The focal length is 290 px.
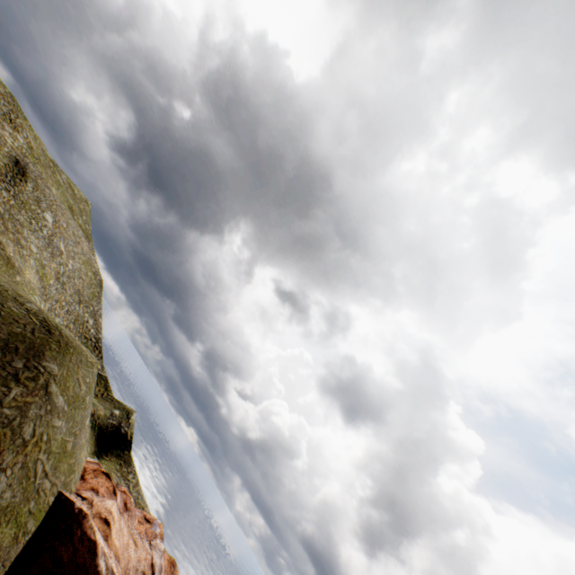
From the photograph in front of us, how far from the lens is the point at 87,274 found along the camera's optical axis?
52.3 m

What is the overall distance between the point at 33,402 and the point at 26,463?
336 cm

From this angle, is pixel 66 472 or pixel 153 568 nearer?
pixel 66 472

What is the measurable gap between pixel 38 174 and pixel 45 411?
144 feet

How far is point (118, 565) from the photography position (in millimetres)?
20312

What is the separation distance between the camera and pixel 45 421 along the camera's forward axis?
1861 centimetres

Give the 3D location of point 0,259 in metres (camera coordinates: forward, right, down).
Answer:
(26.48, -26.44, -2.61)

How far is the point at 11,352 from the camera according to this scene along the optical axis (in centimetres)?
1842

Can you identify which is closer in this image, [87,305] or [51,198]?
[51,198]

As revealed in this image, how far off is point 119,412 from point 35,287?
1958 cm

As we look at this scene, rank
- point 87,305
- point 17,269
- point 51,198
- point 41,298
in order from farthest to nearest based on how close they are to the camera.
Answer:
point 87,305 → point 51,198 → point 41,298 → point 17,269

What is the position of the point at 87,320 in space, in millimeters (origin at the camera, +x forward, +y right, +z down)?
(48250, -33549, 5504)

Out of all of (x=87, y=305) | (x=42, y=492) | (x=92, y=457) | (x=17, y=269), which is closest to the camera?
(x=42, y=492)

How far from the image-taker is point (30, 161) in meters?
44.5

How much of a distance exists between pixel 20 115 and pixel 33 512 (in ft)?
191

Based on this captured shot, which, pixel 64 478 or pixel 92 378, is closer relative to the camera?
pixel 64 478

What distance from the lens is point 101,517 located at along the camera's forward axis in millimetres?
21125

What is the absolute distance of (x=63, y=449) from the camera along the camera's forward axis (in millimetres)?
20156

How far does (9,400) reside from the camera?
16875 millimetres

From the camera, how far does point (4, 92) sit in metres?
44.7

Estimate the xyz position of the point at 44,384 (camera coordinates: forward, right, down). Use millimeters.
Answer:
(19156, -16193, 6495)

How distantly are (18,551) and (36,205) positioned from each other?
3990 centimetres

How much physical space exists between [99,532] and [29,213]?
38090 millimetres
